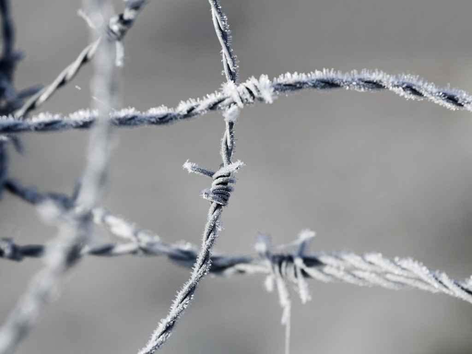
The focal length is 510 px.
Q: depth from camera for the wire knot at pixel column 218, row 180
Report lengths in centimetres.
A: around 23.8 cm
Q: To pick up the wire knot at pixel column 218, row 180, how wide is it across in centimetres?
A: around 2.6 cm
